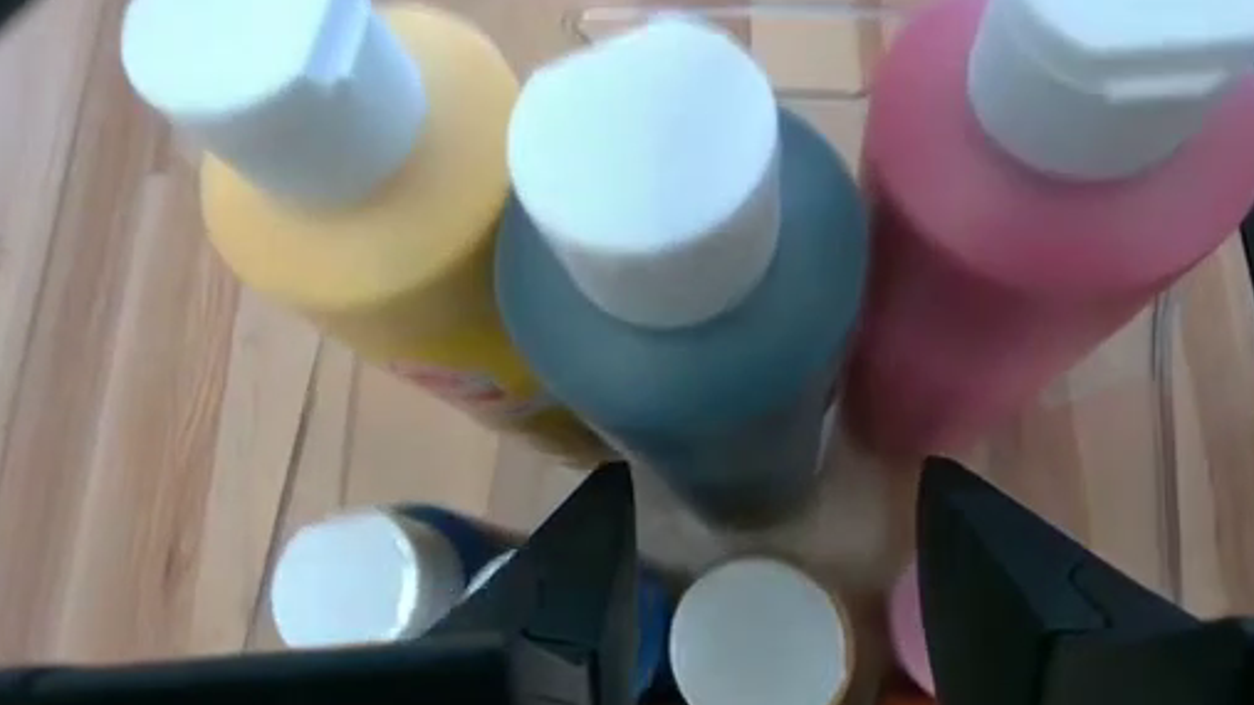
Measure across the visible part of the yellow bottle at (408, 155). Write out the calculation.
Physical size ≈ 4.7 cm
Opposite edges: (307, 315), (484, 37)
Size in pixels = sqrt((484 - 307)^2 + (315 - 37)^2) = 330 px
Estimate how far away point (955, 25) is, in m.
0.11
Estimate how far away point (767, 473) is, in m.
0.15
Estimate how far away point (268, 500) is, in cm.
25.2
